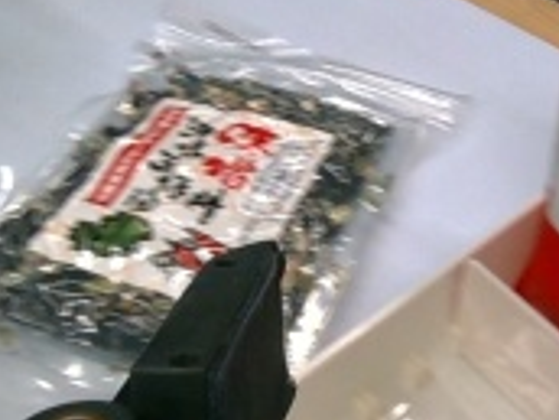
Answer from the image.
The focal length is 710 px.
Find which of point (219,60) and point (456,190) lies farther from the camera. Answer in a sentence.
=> The farther one is point (219,60).
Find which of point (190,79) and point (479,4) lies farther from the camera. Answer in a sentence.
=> The farther one is point (479,4).
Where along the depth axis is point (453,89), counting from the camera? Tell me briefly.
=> About 0.411 m from the camera.
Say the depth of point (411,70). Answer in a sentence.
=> That's 0.425 m.
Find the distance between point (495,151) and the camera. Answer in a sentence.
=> Point (495,151) sits about 0.371 m away.
